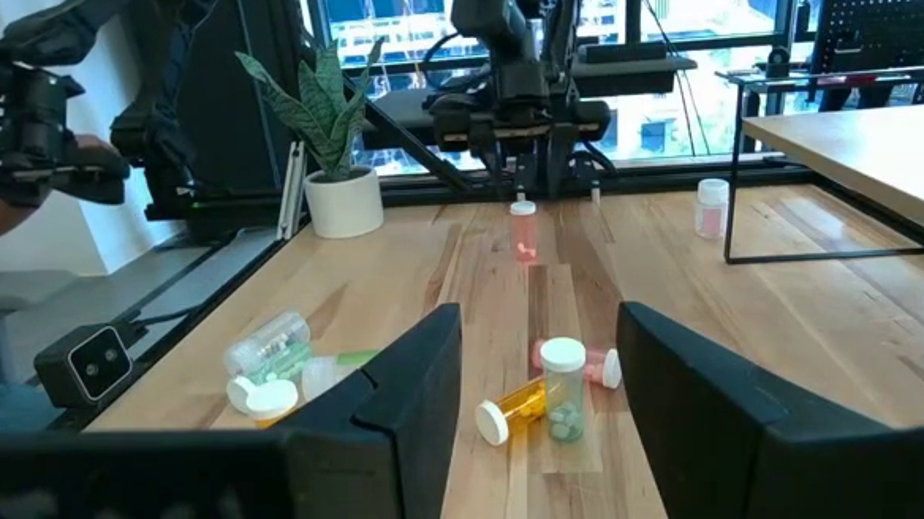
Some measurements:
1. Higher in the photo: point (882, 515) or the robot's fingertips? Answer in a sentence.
In the photo, the robot's fingertips appear higher than point (882, 515).
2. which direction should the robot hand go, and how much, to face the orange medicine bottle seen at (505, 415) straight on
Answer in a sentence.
Along its own axes, the gripper should go toward the orange medicine bottle seen at (505, 415) by 0.008 metres left and 0.163 metres down.
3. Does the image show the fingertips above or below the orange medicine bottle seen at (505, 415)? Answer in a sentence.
In the image, the fingertips are above the orange medicine bottle seen at (505, 415).
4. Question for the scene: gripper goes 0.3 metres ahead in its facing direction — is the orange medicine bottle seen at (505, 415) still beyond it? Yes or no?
no
